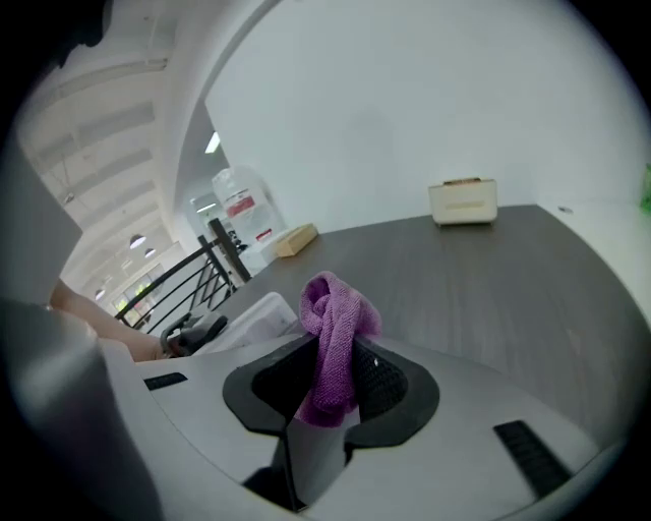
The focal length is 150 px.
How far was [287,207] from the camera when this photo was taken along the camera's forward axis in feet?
2.90

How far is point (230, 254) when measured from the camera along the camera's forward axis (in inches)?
75.52

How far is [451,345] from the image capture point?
0.546ft

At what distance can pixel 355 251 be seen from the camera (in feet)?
1.72

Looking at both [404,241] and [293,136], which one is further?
[293,136]

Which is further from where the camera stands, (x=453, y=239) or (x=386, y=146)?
(x=386, y=146)

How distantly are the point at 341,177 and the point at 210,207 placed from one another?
4.65m

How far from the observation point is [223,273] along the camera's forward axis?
6.201 feet

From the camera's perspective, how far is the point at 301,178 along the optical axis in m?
0.74

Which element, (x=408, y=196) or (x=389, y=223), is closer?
(x=408, y=196)

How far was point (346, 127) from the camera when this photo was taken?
511mm

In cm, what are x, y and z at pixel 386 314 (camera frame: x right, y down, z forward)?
(9.7, 10.5, 26.2)

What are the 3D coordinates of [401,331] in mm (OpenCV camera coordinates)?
(111, 120, 223)

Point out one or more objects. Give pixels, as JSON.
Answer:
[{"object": "black railing", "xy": [203, 266]}]

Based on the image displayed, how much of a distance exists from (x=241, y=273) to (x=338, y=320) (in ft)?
7.74

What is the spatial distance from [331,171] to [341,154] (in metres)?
0.09

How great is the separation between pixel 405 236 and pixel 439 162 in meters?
0.31

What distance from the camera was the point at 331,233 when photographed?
817 mm
